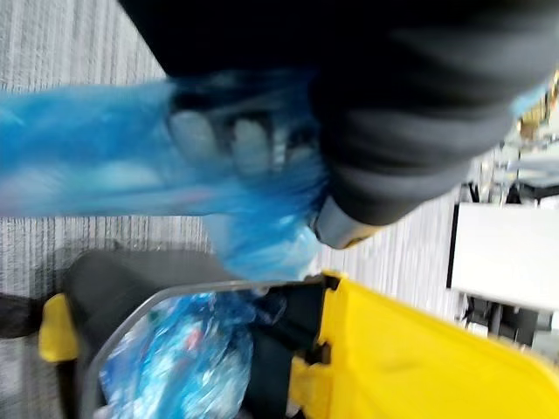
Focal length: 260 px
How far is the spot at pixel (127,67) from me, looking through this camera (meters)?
0.49 m

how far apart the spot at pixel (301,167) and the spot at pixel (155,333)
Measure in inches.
13 in

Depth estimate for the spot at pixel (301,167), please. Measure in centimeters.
9 cm

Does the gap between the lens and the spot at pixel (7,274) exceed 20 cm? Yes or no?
Yes

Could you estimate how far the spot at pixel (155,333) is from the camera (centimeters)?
33 cm

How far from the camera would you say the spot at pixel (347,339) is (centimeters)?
37 cm

